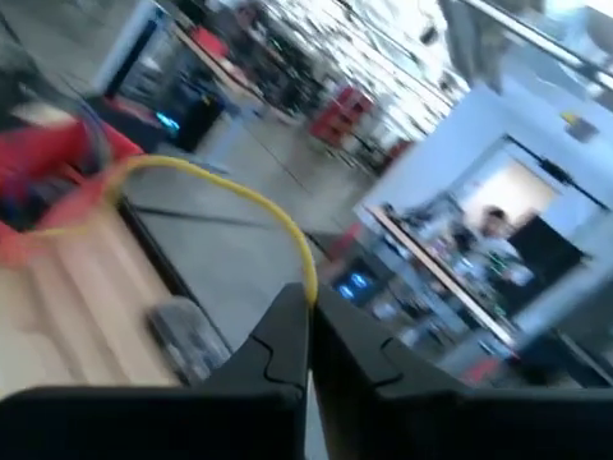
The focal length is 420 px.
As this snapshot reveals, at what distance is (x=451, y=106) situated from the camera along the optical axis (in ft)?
14.230

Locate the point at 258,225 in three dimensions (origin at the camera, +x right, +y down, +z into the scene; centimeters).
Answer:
(-41.3, -3.8, 345.9)

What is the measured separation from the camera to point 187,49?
3.411 meters

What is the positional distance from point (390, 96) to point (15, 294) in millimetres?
4465

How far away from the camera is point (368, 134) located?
454.8 cm

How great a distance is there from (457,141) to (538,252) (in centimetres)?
144.6

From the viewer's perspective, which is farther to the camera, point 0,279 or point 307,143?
point 307,143

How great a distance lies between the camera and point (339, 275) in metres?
2.988

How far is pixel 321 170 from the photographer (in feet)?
15.287

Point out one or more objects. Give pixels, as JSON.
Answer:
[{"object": "yellow cord", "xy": [233, 188]}]

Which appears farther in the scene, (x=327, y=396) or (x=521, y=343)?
(x=521, y=343)

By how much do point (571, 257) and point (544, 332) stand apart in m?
0.584

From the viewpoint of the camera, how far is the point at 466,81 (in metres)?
4.320

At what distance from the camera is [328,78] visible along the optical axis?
448.0 centimetres

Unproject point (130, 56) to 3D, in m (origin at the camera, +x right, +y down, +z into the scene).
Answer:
(-1.156, -1.139, 2.588)

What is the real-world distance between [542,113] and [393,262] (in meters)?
2.039

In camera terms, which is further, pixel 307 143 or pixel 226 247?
pixel 307 143

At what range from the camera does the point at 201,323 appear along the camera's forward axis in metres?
0.542
